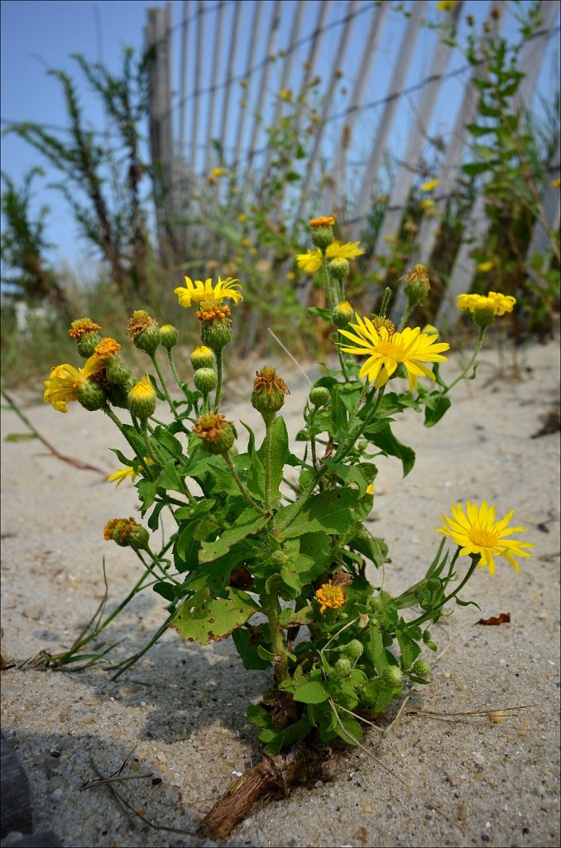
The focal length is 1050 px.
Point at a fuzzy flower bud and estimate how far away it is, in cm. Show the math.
Pixel: (269, 392)
Edge pixels: (268, 365), (268, 423)
Size in the image = 423 - 365 = 58 px
Actual size: about 1.2 cm
Depth = focal length * actual size / size in the image = 1050 * 1.2 / 58 = 21.7 cm
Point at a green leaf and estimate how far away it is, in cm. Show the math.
Pixel: (212, 615)
Edge pixels: (170, 627), (256, 604)
Size in the image = sqrt((256 - 170)^2 + (627 - 604)^2) = 89 px
Actual size: about 2.0 cm
Depth = focal length * actual size / size in the image = 1050 * 2.0 / 89 = 23.6 cm
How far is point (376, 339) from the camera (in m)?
0.219
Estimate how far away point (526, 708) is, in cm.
26.4
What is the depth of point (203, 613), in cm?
23.5
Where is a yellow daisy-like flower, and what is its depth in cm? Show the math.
Pixel: (393, 352)
Edge pixels: (342, 345), (445, 360)
Size in the image = sqrt((445 - 342)^2 + (360 - 345)^2) = 104 px
Actual size: about 2.2 cm
Depth = focal length * actual size / size in the image = 1050 * 2.2 / 104 = 22.2 cm
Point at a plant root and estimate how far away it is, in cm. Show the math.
Pixel: (263, 784)
Edge pixels: (198, 831), (323, 747)
Size in the image = sqrt((323 - 198)^2 + (831 - 747)^2) = 151 px
Actual size: about 3.4 cm
Depth = focal length * actual size / size in the image = 1050 * 3.4 / 151 = 23.6 cm
